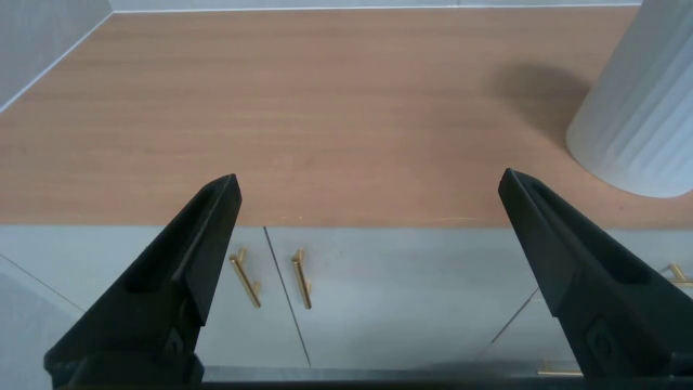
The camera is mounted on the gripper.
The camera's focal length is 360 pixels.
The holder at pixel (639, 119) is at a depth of 38.2cm.
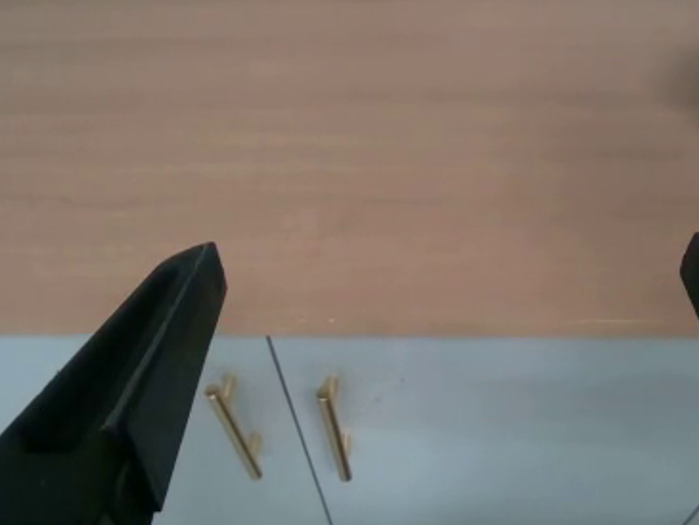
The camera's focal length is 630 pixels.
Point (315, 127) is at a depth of 55.1cm.
